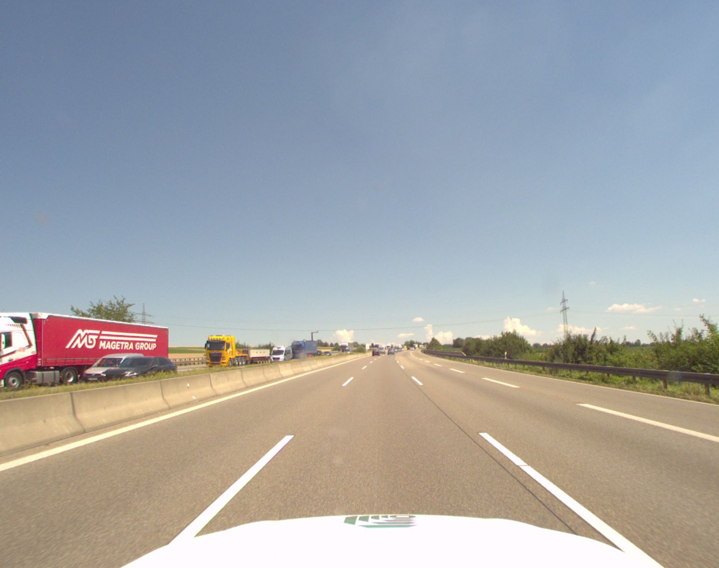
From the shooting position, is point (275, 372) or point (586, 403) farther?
point (275, 372)

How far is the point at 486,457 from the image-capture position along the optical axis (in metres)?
5.99

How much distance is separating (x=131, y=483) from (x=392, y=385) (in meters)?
15.1

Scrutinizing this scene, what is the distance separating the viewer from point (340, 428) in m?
8.61

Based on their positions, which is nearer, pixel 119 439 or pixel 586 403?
pixel 119 439

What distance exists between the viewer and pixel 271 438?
25.1ft

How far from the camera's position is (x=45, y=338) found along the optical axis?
78.7 ft

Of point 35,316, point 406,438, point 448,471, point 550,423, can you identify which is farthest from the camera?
point 35,316

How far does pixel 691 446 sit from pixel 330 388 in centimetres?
1384

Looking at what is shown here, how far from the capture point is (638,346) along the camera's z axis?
22.7 metres

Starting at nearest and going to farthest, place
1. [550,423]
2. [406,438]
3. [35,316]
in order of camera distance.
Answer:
[406,438], [550,423], [35,316]

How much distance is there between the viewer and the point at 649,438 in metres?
7.02

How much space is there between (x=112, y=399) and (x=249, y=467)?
19.1 feet

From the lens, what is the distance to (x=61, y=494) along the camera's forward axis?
469cm

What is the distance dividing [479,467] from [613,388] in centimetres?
1380

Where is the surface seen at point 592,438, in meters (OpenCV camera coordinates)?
(4.00, 2.61, 7.13)

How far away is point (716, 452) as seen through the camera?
235 inches

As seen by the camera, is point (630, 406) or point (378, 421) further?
point (630, 406)

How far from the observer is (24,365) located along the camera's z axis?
22526 mm

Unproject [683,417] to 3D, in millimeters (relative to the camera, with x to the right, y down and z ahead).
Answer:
(7125, 2873, 9118)

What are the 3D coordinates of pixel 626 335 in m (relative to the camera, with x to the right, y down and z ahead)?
(16.83, 3.24, 26.96)

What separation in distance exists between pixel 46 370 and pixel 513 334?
43400 mm

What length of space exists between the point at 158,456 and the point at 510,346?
45022mm
